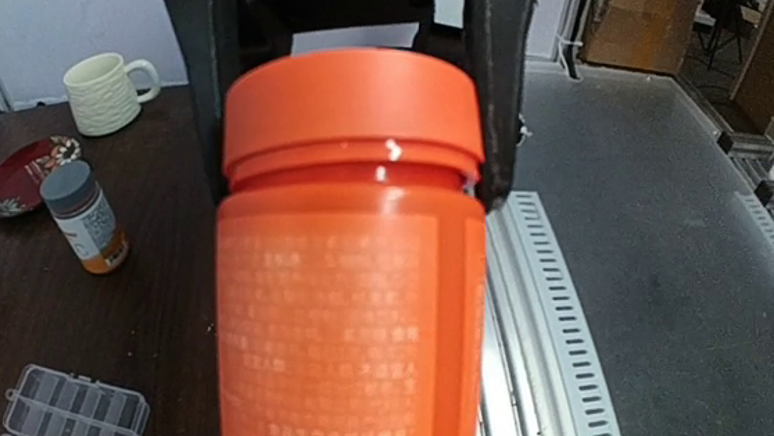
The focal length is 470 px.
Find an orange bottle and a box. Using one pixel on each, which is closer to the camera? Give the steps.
Orange bottle: pixel (350, 267), depth ~ 6.5 cm
Box: pixel (640, 28), depth ~ 62.5 cm
Compare the depths: 6.5 < 62.5
Answer: orange bottle
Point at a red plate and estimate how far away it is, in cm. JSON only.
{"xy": [11, 195], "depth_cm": 50.8}
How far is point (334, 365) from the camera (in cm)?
6.5
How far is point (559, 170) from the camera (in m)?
0.51
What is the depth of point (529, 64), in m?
0.67
